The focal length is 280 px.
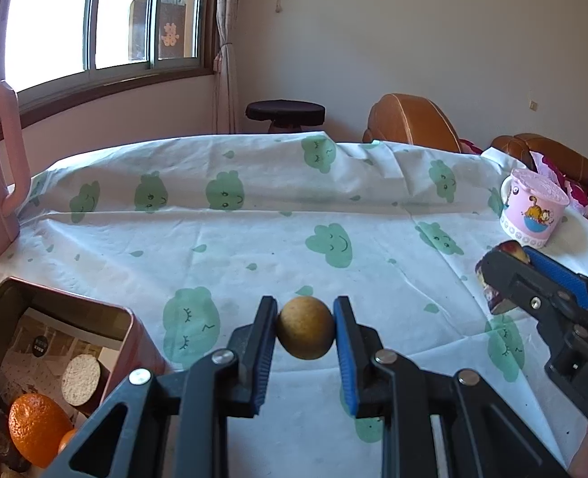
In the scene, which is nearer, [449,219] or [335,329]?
[335,329]

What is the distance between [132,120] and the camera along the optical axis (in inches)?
48.67

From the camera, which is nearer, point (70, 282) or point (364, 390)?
point (364, 390)

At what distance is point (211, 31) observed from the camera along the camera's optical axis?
1665 mm

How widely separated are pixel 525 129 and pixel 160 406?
3.099 meters

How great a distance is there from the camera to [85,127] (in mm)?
929

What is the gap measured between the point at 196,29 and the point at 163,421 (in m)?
2.369

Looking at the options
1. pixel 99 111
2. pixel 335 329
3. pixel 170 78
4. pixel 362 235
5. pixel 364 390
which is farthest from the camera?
pixel 170 78

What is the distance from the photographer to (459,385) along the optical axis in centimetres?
6.0

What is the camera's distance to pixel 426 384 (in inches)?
2.50

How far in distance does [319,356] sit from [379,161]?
0.945 feet

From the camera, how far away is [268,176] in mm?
309

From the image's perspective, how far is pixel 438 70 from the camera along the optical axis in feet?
5.879

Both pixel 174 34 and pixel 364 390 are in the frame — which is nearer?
pixel 364 390

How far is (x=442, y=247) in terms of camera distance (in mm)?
266

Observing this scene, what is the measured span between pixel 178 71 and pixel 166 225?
1.772 meters

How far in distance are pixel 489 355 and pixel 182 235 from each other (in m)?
0.290

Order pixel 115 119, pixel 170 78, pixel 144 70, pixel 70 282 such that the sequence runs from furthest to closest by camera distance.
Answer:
pixel 170 78
pixel 144 70
pixel 115 119
pixel 70 282

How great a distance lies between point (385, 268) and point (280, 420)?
0.158 meters

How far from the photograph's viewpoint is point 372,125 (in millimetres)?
1811

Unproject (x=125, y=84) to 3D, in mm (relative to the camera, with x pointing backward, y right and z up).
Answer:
(-1081, -899, 805)

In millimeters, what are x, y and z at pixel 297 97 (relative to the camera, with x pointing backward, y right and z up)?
(-2191, 21, 1239)

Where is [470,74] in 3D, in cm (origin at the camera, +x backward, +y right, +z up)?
(-172.3, 153.4, 144.9)
